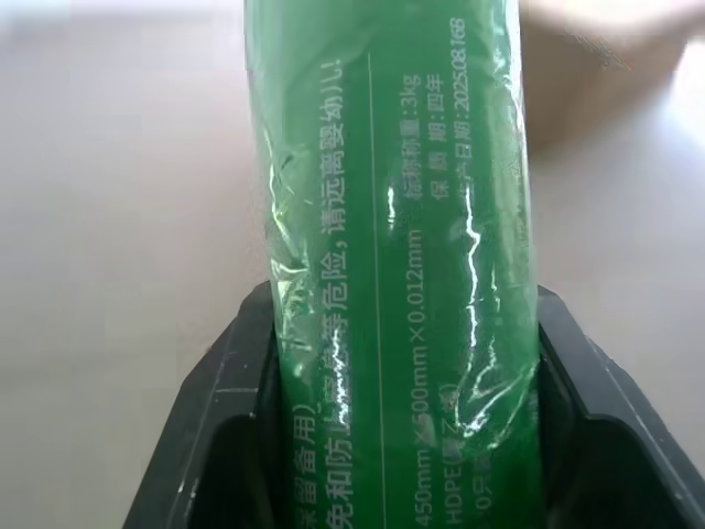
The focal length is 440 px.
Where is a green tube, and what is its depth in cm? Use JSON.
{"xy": [388, 110], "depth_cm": 6.0}
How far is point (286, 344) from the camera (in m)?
0.06
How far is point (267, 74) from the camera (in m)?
0.07
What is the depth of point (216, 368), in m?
0.06
